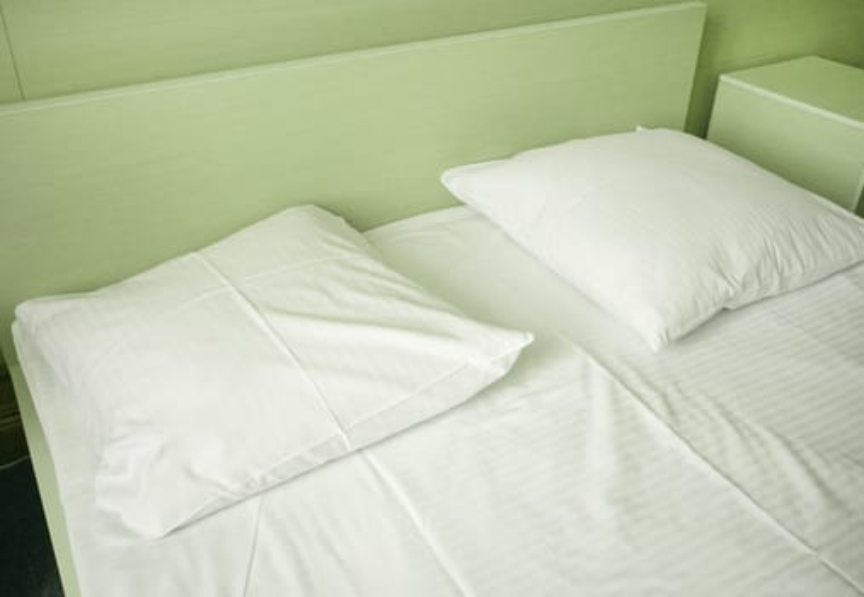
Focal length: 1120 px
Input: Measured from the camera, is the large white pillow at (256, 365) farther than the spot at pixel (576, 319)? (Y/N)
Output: N
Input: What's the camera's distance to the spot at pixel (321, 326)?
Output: approximately 164 cm
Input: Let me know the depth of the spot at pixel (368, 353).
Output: approximately 162 cm
